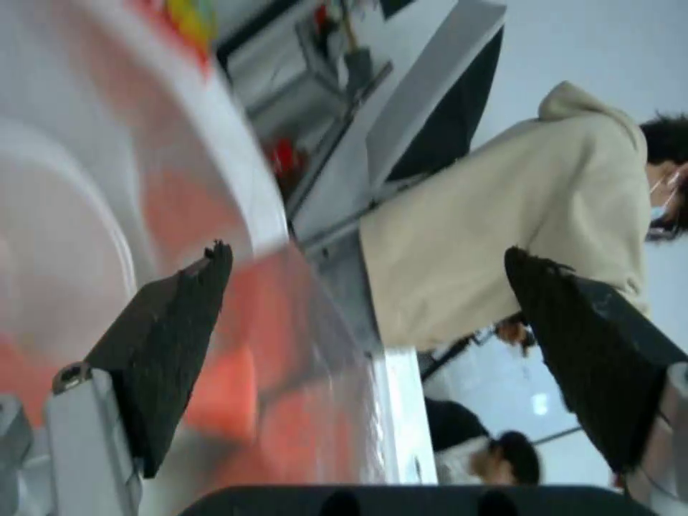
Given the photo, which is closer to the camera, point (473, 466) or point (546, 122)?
point (546, 122)

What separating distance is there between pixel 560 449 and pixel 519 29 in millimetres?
2204

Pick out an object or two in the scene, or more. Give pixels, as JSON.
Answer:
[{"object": "bag", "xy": [272, 287]}]

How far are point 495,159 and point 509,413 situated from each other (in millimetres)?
2190

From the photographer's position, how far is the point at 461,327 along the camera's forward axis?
0.87 metres

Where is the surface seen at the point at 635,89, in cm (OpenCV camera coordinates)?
(181.0, -78.5, 214.1)

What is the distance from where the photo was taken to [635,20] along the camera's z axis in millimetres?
2101

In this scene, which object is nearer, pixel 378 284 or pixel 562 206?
pixel 562 206

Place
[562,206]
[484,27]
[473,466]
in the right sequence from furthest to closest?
[473,466], [484,27], [562,206]

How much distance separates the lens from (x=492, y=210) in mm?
781

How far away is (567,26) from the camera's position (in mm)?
2199

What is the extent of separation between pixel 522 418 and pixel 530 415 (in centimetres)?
5.7

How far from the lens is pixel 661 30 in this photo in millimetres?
2073

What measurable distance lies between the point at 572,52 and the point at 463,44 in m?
1.37

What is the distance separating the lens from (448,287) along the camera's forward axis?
2.703ft

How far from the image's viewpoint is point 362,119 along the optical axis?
2.67 meters

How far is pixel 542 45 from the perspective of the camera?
2248 mm

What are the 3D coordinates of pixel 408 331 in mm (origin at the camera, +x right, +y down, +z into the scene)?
(158, 141, 875)
